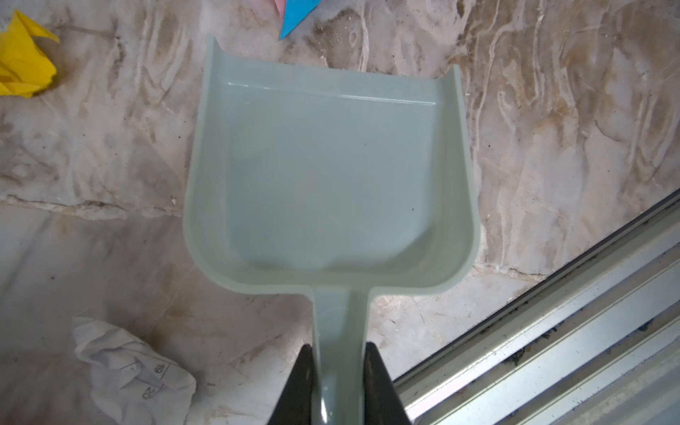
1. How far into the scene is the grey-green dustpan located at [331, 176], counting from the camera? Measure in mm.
about 127 millimetres
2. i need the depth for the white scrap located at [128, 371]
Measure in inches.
about 5.1 inches
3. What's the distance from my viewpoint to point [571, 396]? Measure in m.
about 0.150 metres
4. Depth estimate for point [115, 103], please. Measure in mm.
about 139 millimetres
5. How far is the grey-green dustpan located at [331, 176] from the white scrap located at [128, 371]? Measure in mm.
about 148 millimetres
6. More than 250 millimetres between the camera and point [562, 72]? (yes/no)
no
